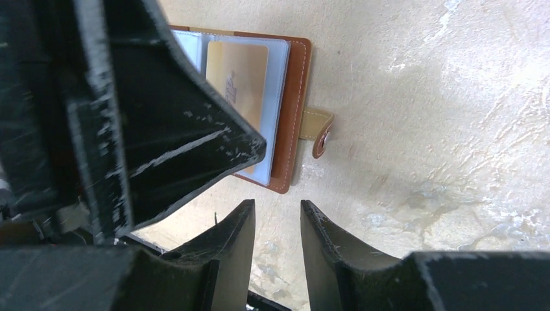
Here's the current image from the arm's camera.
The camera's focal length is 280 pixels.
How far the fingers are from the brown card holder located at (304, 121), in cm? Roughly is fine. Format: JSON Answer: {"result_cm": 7}
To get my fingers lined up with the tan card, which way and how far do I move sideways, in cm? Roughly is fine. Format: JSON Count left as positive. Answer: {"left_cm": 3}
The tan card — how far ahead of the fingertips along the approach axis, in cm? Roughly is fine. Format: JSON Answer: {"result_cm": 10}
